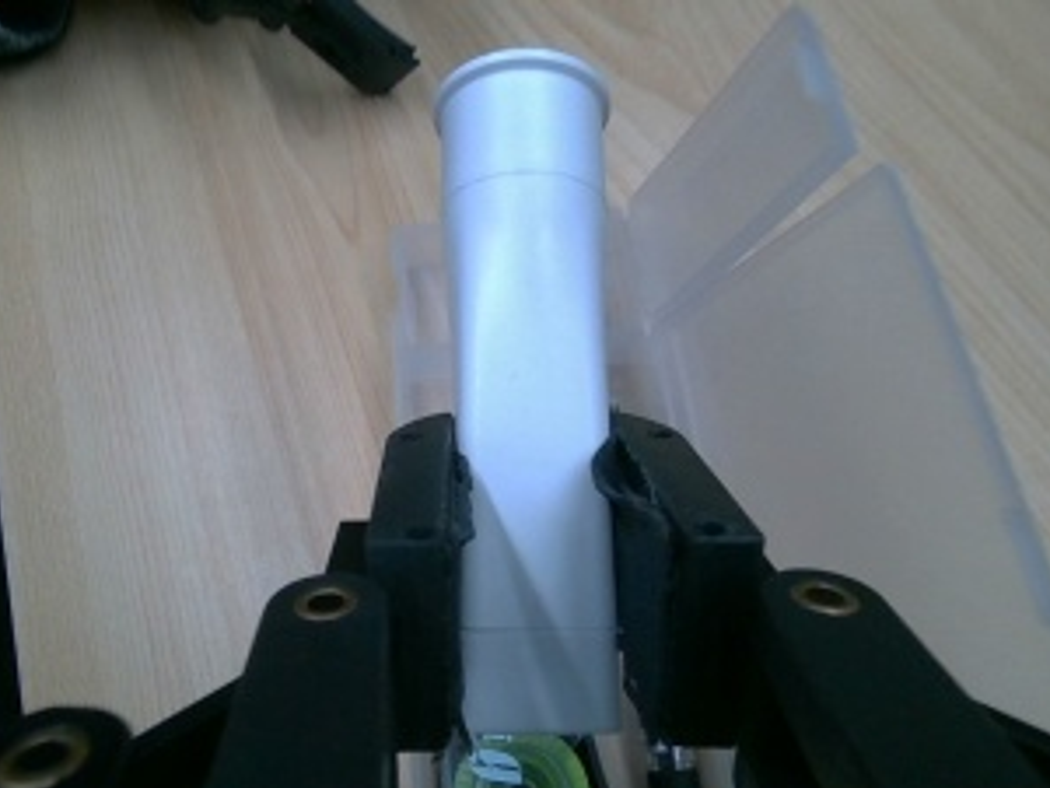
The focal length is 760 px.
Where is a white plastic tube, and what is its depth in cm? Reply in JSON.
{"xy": [523, 99], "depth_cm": 10.5}
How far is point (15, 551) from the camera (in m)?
0.213
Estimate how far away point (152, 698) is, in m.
0.196
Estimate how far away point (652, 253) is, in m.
0.242
